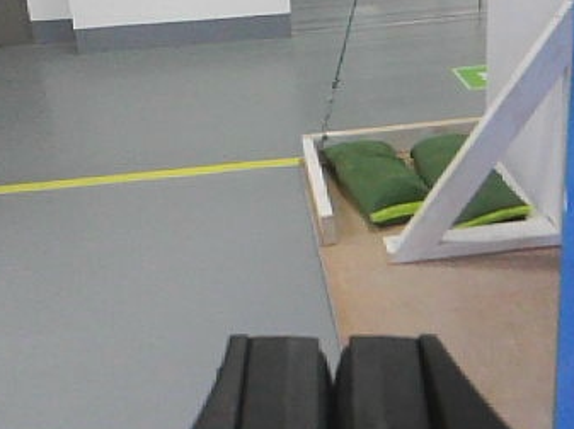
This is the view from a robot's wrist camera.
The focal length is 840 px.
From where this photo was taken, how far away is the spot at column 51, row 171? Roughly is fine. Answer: 2.6m
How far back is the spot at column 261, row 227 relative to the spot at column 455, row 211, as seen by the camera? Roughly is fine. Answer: 0.3m
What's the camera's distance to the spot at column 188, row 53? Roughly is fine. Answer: 3.7m
